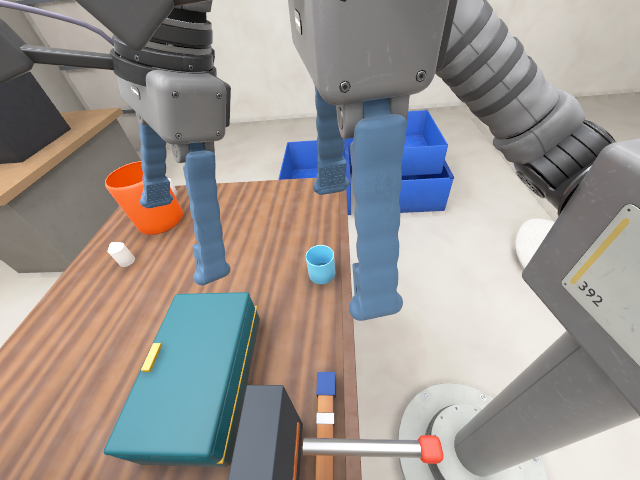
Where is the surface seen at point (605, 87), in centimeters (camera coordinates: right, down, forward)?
(333.9, -178.4, 336.6)

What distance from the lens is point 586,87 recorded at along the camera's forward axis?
3.373m

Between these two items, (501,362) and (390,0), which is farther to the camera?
(501,362)

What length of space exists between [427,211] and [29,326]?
2.240 m

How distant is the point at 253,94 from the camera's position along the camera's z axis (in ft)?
11.651

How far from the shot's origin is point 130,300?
2.962 ft

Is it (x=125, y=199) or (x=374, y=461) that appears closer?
(x=125, y=199)

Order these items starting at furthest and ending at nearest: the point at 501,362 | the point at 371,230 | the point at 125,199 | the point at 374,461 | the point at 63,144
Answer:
1. the point at 63,144
2. the point at 501,362
3. the point at 374,461
4. the point at 125,199
5. the point at 371,230

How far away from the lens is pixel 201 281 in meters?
0.268

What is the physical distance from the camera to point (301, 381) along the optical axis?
0.686m

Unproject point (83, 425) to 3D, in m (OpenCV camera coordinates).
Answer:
(-0.543, 0.426, 0.661)

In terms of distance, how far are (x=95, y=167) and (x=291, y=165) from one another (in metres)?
1.582

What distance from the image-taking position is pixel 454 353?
1.463 metres

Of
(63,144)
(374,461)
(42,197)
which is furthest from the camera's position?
(63,144)

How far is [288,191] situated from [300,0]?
114.0cm

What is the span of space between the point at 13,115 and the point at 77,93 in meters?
2.329

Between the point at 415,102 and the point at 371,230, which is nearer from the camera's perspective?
the point at 371,230

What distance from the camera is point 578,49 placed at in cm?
311.3

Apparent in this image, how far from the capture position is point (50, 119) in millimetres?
2071

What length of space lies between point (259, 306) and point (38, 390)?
577 mm

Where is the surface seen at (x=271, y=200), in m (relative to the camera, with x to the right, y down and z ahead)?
(-0.204, -0.166, 1.209)

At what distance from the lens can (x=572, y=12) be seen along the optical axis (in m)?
2.895

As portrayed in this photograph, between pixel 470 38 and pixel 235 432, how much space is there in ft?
2.621
